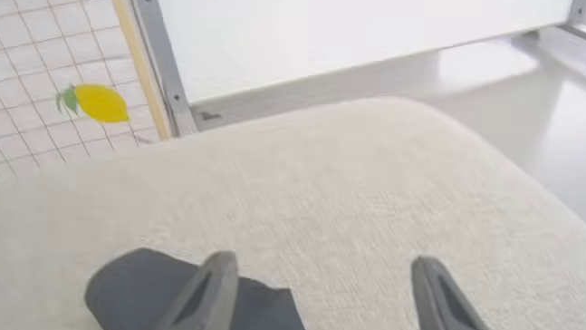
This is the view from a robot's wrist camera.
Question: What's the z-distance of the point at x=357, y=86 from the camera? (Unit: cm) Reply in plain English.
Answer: Its depth is about 122.2 centimeters.

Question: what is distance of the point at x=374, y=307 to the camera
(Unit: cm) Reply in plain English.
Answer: The camera is 25.4 centimeters from the point at x=374, y=307.

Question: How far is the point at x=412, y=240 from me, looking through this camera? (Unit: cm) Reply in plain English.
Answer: It's 29.9 centimeters away.

